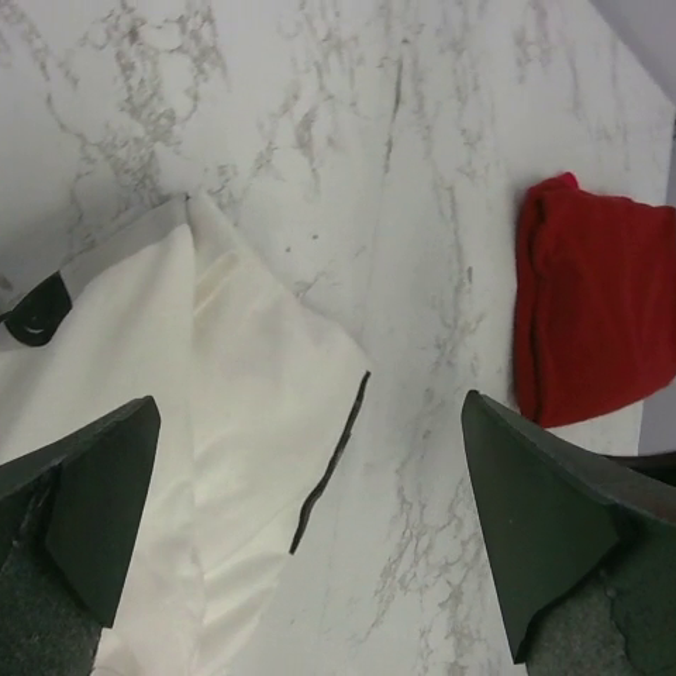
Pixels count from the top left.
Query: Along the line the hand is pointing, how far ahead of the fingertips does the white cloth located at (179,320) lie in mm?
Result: 79 millimetres
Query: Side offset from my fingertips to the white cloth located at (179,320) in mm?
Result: left: 57 millimetres
